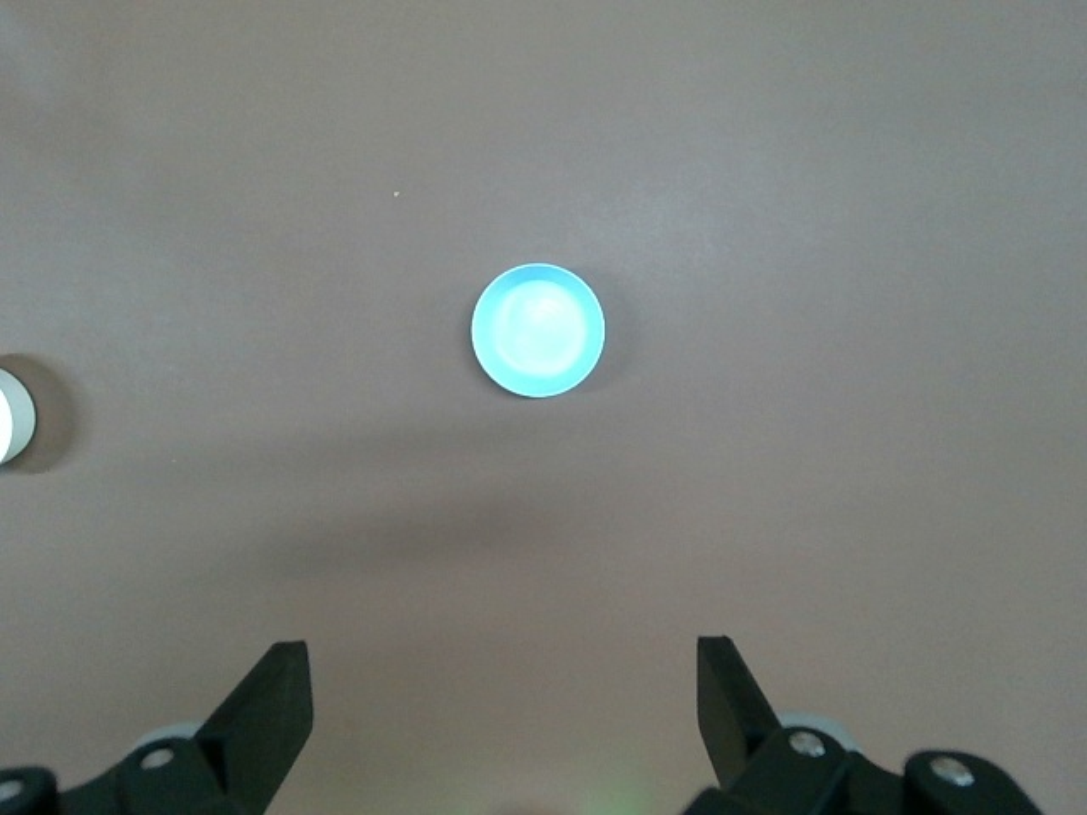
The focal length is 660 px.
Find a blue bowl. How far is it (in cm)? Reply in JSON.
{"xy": [537, 331], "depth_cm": 62.3}
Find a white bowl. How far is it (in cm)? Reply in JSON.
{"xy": [9, 415], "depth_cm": 60.1}
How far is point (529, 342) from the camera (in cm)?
62.4
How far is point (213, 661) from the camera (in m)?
0.69
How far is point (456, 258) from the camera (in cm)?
62.9
